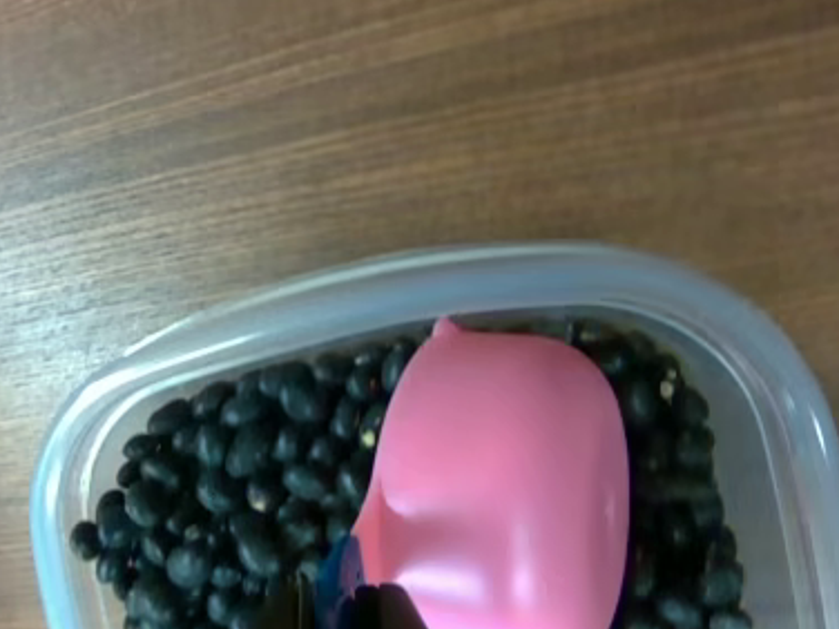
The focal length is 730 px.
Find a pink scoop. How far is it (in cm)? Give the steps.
Location: (492, 525)
Edge pixels: (370, 482), (625, 528)
Size in pixels = √((625 - 370)² + (528 - 482)²) = 259 px
Real size ≈ 4.9 cm
Depth = focal length × real size / size in pixels = 730 × 4.9 / 259 = 13.8 cm
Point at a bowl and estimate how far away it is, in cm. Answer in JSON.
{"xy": [804, 569], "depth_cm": 12.4}
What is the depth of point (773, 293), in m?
0.183
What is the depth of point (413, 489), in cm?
13.6
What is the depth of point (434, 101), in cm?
20.1
